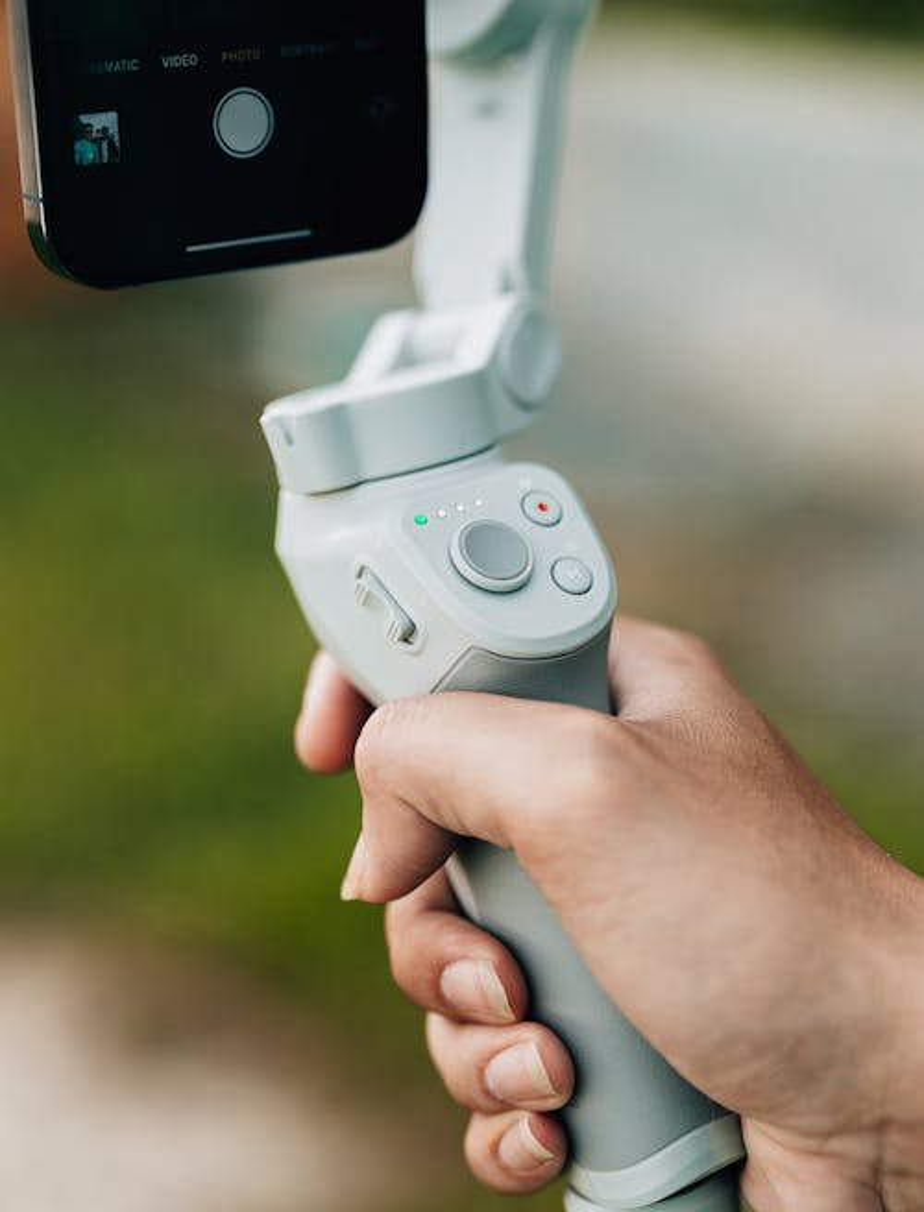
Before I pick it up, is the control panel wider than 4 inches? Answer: no
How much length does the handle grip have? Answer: 4.4 inches
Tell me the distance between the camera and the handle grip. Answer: 19.2 inches
